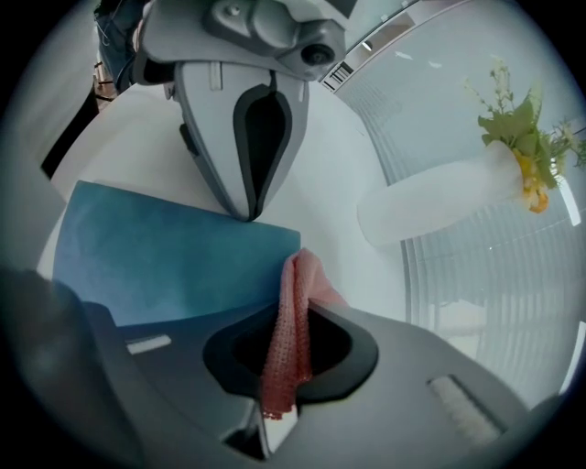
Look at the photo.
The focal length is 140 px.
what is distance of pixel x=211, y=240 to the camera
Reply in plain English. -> The z-distance from the camera to pixel x=211, y=240 is 0.096 metres.
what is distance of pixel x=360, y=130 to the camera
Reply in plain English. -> The z-distance from the camera to pixel x=360, y=130 is 0.447 metres.
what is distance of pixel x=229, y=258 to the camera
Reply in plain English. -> The z-distance from the camera to pixel x=229, y=258 is 0.100 metres.
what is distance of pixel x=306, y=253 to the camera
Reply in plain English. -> The z-distance from the camera to pixel x=306, y=253 is 0.129 metres.
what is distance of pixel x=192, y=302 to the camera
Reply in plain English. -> The z-distance from the camera to pixel x=192, y=302 is 0.077 metres.
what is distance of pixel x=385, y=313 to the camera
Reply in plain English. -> The z-distance from the camera to pixel x=385, y=313 is 0.228 metres.
